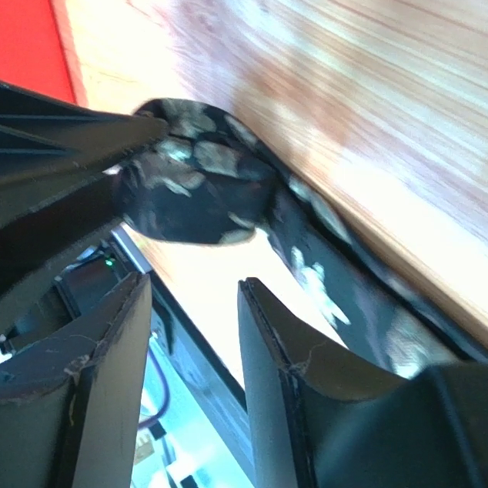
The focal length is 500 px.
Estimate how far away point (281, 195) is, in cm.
18.7
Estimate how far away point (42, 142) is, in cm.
16.5
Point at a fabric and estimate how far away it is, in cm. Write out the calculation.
Position in the image: (208, 187)
Endpoints: (147, 152), (455, 325)
Size in the image = √((455 - 147)² + (325 - 152)²) = 353 px
Real size ≈ 11.3 cm
Distance = focal length · real size / size in the image = 500 · 11.3 / 353 = 16.0 cm
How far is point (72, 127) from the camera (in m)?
0.18
